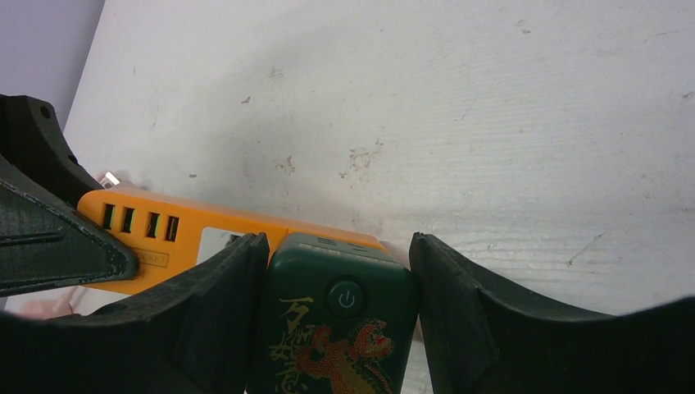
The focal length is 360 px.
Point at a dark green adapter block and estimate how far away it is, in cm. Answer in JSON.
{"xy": [341, 295], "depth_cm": 11.9}
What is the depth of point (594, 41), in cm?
18.7
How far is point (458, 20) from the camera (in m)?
0.24
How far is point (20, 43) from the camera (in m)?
0.56
